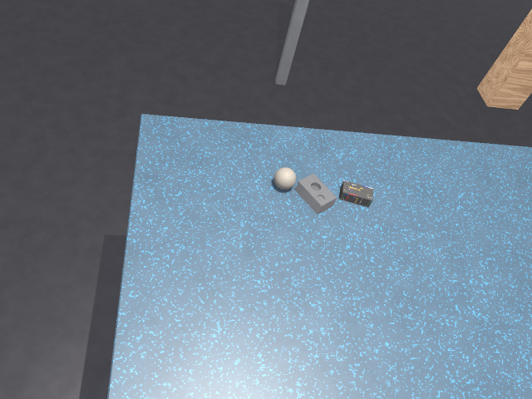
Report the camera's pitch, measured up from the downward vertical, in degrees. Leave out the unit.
40

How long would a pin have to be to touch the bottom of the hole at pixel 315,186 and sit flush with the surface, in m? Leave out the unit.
0.01

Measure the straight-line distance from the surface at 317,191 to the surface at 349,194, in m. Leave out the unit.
0.07

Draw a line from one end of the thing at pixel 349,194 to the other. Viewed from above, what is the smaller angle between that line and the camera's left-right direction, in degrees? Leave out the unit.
12

